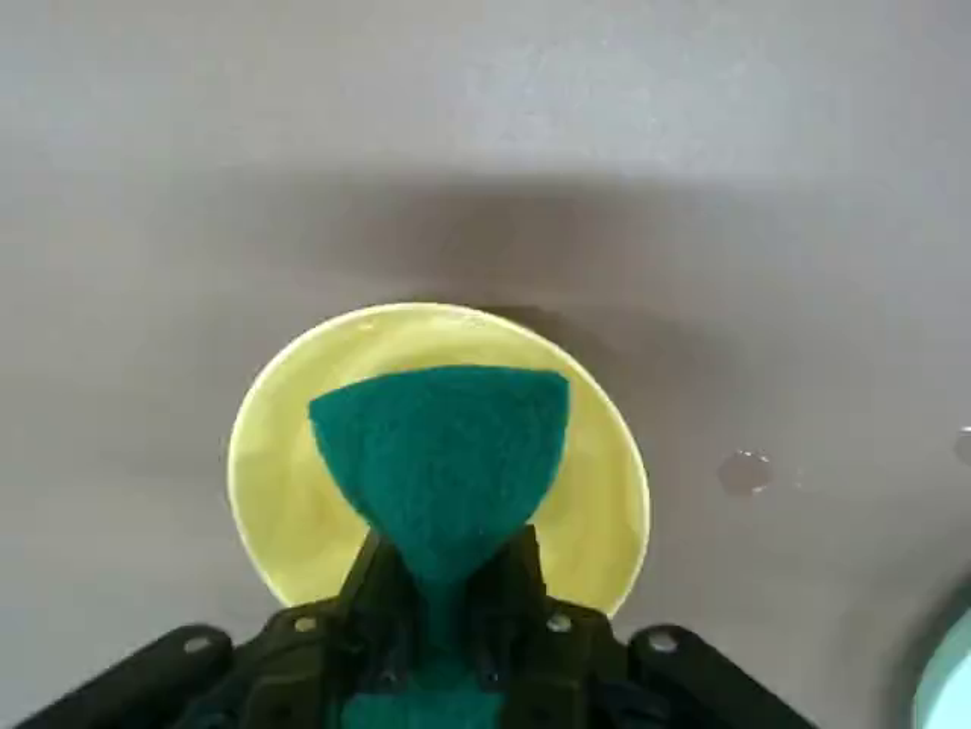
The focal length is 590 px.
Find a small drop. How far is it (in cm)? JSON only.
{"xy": [744, 471], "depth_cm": 19.7}
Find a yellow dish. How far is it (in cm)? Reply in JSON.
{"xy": [301, 532], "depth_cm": 18.7}
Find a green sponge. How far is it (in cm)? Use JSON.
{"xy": [443, 454], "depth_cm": 12.7}
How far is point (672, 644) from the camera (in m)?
0.095
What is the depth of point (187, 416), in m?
0.217
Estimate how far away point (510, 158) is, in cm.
17.6
